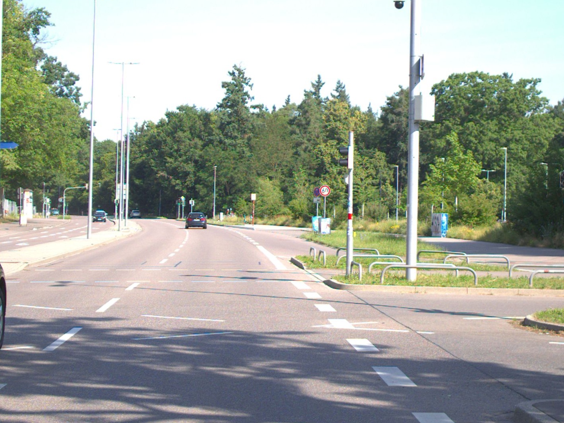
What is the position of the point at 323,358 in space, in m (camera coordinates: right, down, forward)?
(0.43, 1.51, 14.27)

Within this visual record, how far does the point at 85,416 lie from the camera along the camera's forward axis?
1002cm

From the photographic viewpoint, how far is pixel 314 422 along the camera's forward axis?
996cm

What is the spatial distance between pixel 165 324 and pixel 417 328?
331 cm

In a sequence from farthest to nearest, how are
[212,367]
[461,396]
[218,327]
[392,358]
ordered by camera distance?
1. [218,327]
2. [392,358]
3. [212,367]
4. [461,396]

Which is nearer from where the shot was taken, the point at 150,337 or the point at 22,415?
the point at 22,415

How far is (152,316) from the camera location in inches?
775

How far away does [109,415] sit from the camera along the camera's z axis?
10.1m

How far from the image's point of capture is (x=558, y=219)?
62.6 meters

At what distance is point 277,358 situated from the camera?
1423 centimetres

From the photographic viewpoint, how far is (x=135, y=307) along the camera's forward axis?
69.7 feet

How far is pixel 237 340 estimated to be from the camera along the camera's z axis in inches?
633

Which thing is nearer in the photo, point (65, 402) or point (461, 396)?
point (65, 402)

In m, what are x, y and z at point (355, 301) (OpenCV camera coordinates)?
(1.23, 1.49, 23.12)

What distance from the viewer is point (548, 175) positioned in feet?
209

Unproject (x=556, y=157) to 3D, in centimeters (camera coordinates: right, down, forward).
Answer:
(1257, -247, 6336)

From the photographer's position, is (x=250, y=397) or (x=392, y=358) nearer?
(x=250, y=397)

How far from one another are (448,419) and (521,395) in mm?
1615

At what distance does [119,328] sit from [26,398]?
21.4 ft

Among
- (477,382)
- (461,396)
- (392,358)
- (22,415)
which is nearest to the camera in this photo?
(22,415)

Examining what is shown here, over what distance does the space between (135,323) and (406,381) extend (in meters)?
6.59

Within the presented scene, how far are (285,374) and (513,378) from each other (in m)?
2.11

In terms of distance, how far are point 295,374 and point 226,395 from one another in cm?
158
